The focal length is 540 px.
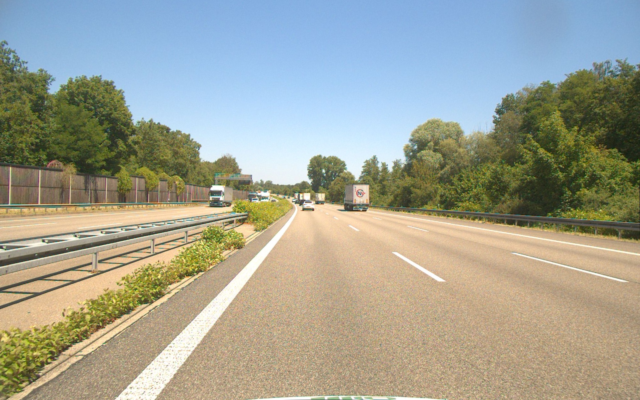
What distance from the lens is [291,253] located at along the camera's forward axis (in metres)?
15.7

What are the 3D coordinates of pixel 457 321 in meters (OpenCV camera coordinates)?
(1.72, 1.55, 7.00)

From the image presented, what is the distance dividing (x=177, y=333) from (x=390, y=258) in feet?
29.5

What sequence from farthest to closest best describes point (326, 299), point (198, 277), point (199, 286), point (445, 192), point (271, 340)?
point (445, 192)
point (198, 277)
point (199, 286)
point (326, 299)
point (271, 340)

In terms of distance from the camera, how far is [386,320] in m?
6.99

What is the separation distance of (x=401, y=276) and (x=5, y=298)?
7031mm

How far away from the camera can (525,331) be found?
252 inches

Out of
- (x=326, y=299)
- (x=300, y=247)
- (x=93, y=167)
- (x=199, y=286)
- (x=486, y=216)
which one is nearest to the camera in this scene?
(x=326, y=299)

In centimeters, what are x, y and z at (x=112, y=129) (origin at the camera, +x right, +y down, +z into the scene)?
(-2625, -790, 6634)

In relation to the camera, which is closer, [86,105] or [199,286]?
[199,286]

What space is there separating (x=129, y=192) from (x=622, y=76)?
66.3m

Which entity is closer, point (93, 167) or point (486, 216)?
point (486, 216)

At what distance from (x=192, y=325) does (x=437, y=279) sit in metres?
5.60

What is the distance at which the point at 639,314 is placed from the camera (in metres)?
7.53

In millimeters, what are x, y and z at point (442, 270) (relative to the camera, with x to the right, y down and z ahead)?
(2650, 1589, 12157)

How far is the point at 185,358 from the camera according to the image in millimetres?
5207

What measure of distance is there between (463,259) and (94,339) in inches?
416

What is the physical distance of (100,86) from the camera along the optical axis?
231 feet

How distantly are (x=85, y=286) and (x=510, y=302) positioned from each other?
277 inches

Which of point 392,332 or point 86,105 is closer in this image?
point 392,332

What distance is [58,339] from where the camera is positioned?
5176mm

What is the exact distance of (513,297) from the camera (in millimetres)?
8831

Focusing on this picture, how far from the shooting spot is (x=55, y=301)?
25.5 feet
